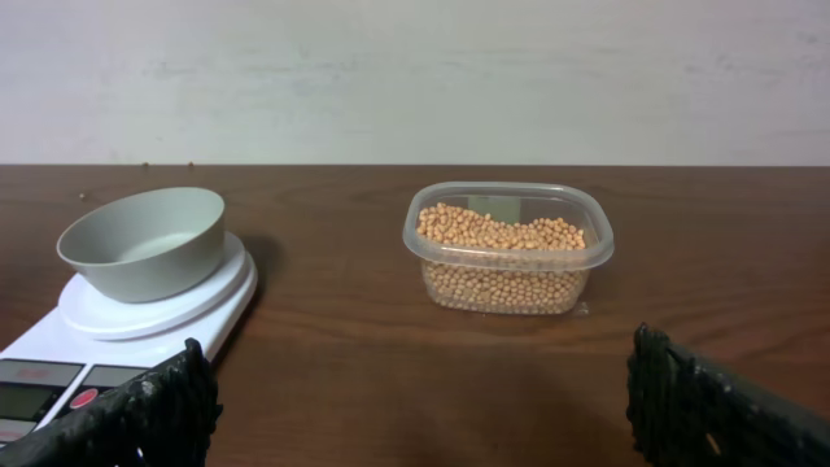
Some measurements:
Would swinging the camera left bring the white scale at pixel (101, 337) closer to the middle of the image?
Yes

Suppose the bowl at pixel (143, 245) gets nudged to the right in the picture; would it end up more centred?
Yes

